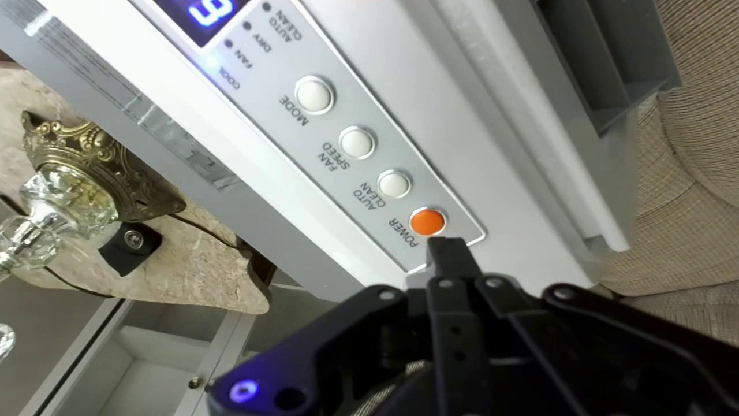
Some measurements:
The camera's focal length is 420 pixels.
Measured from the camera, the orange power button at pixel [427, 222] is 7.8 inches away.
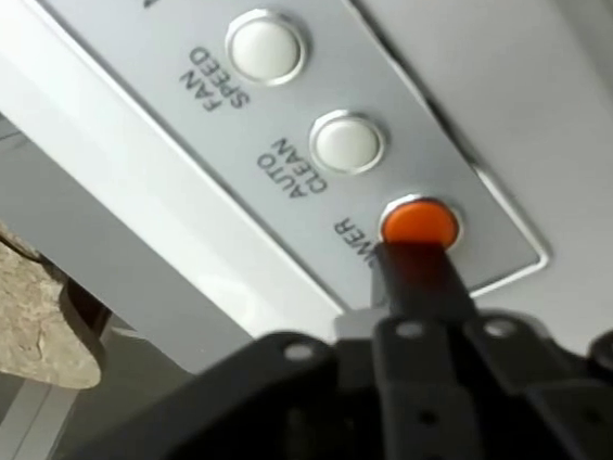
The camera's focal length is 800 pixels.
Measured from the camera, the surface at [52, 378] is 33.7 inches away.
